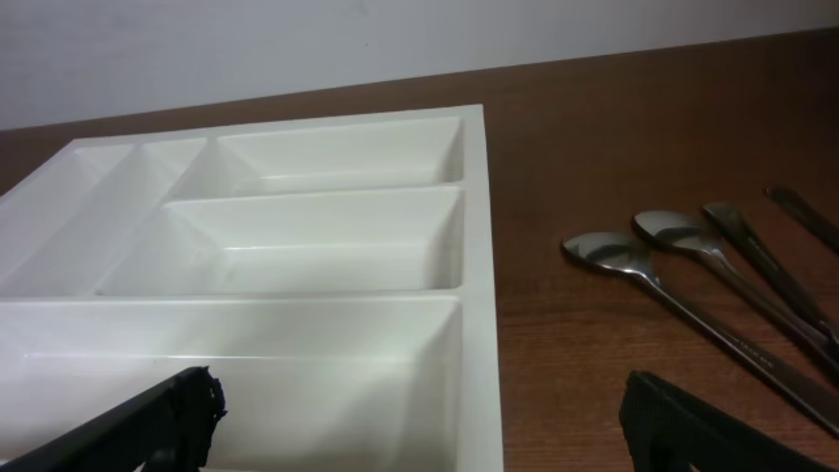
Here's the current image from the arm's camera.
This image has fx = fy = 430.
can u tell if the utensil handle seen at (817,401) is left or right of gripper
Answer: Right.
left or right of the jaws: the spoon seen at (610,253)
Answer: Right.
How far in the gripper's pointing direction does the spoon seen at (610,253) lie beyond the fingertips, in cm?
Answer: About 19.8 centimetres.
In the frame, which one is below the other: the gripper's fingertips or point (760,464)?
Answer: Point (760,464).
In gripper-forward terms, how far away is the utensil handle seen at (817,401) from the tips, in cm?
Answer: About 9.1 centimetres.
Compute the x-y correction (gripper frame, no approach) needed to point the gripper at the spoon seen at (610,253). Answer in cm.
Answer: 13.7 centimetres to the right, then 6.6 centimetres down.
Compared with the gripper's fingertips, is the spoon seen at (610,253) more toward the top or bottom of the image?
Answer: Top.
